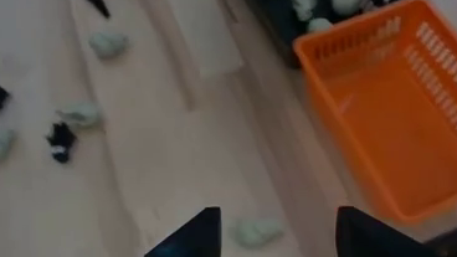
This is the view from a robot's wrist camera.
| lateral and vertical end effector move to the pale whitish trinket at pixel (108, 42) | left: 0.13 metres / up: 0.02 metres |
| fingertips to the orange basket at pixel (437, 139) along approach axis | 0.21 metres |
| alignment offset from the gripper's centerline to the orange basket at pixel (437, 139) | right: 0.15 metres / down: 0.04 metres |
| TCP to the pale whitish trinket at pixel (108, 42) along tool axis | 0.28 metres |
